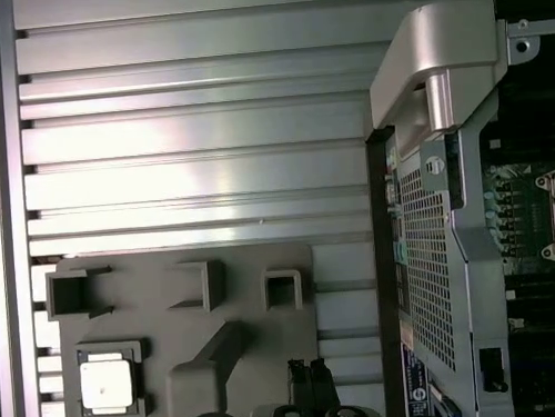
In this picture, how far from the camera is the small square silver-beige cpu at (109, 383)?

Approximately 349 millimeters.

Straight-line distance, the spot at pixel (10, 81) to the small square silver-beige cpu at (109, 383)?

Approximately 275 millimeters.

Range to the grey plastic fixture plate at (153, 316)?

Approximately 365 millimeters.

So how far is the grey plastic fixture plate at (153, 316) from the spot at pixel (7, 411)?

Approximately 158 millimeters.

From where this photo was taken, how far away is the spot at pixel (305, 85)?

Approximately 375 millimeters.

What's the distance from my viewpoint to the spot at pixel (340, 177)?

Approximately 369 millimeters.

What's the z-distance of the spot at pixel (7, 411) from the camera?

Approximately 373 millimeters.

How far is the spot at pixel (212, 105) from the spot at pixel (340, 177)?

Approximately 124 millimeters.

